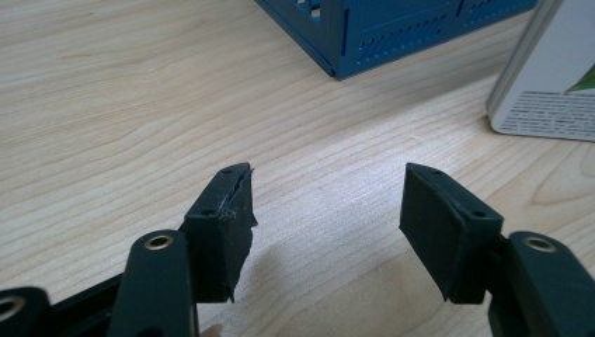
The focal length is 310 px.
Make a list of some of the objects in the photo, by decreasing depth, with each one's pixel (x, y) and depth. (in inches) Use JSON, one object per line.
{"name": "blue plastic crate", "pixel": [347, 38], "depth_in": 6.2}
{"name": "white box", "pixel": [547, 86], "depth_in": 5.0}

